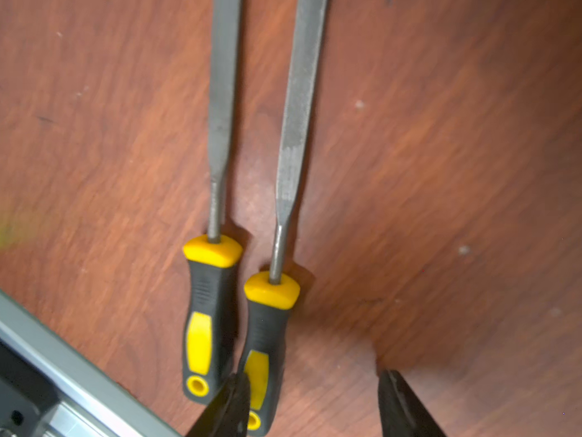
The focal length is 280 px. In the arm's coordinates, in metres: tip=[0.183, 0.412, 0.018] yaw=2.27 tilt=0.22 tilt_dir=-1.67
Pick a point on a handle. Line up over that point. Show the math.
Handle: pixel (211, 320)
Going straight down, the gripper lands at: (324, 374)
Gap right in the image ≈ -0.036 m
Gap up in the image ≈ 0.022 m
Image right, in the arm's axes = (cos(yaw), sin(yaw)) = (cos(2.27), sin(2.27)) = (-0.644, 0.765)
Image up, in the arm's axes = (-sin(yaw), cos(yaw)) = (-0.765, -0.644)
Move = gap right × image right + gap up × image up = -0.036 × (-0.644, 0.765) + 0.022 × (-0.765, -0.644) = (0.006, -0.042) m
Target = tip + move = (0.183, 0.412) + (0.006, -0.042) = (0.189, 0.370) m
Length of the move = √(0.006² + (-0.042)²) = 0.042 m
Lined up before the move (within 0.02 m)? 0.042 ≥ 0.02, so no
